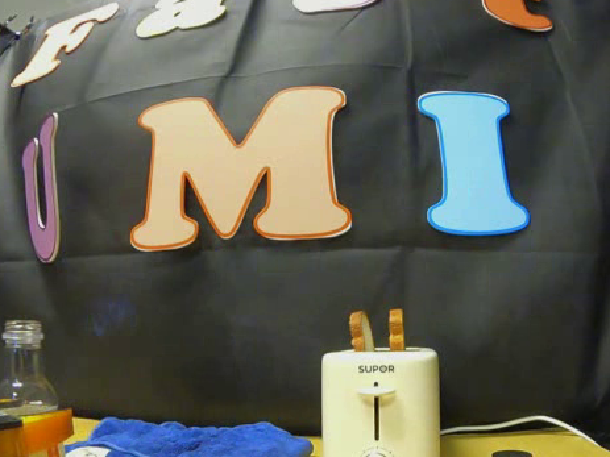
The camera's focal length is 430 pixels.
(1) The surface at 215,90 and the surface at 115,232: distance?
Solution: ~0.363 meters
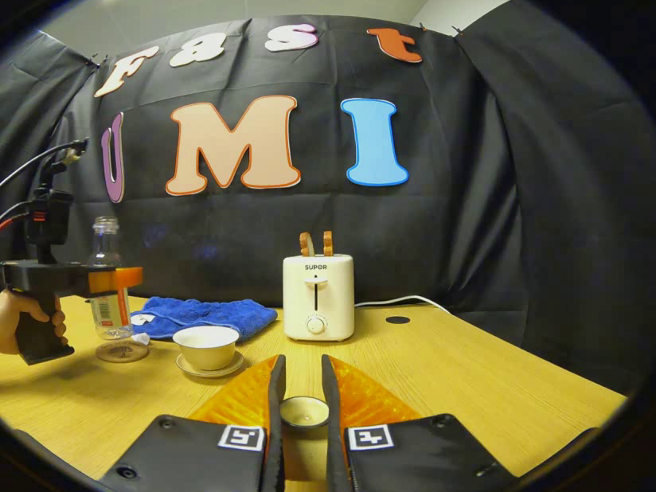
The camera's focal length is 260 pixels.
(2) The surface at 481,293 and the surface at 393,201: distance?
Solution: ~0.409 meters
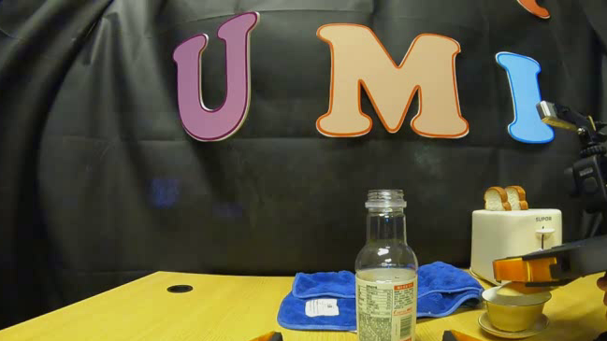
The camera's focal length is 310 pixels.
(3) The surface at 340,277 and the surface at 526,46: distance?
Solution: ~0.900 meters
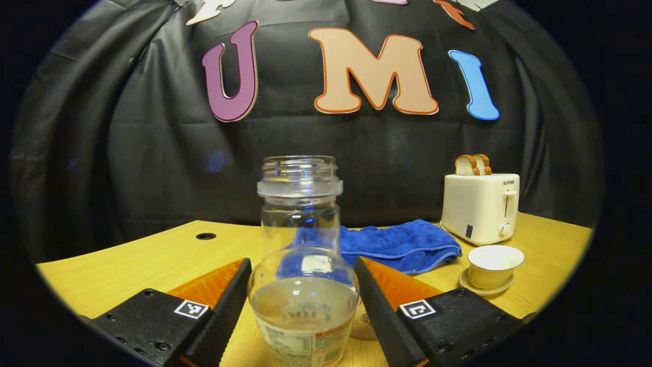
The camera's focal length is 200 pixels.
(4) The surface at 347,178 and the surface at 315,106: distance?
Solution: ~0.224 meters
